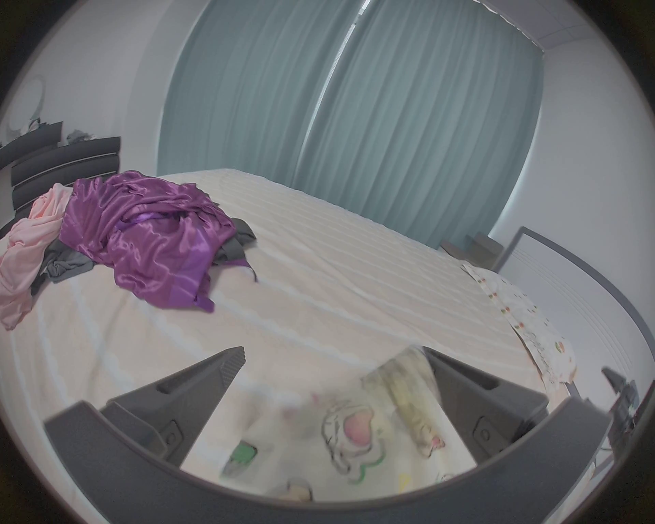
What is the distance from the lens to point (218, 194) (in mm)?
545

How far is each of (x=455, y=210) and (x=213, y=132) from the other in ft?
7.007

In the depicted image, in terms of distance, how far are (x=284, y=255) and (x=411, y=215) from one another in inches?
45.79

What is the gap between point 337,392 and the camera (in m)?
0.167

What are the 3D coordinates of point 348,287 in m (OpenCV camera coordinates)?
(0.043, 0.051, 0.347)

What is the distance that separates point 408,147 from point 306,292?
126.3 cm

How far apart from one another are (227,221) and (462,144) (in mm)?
1533

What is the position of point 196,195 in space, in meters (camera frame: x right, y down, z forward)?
(-0.211, -0.108, 0.238)

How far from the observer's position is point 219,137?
46.25 inches

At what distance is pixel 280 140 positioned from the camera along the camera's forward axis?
112.4cm

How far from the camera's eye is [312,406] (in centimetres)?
14.4

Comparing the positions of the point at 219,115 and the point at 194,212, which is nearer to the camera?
the point at 194,212

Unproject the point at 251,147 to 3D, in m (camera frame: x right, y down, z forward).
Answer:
(-0.589, -0.901, 1.180)

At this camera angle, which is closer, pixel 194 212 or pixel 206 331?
pixel 206 331

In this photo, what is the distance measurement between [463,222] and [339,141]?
1.177 m

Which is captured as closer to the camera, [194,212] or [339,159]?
[194,212]

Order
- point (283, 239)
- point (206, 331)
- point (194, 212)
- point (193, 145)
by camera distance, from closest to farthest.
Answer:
point (206, 331)
point (194, 212)
point (283, 239)
point (193, 145)

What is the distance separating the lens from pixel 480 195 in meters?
1.080

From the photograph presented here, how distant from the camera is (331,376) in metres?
0.183

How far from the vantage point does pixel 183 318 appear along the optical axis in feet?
0.562

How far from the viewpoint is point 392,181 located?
1147mm

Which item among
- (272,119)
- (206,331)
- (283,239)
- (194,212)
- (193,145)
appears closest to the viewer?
(206,331)

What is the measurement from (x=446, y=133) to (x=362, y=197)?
0.788 metres
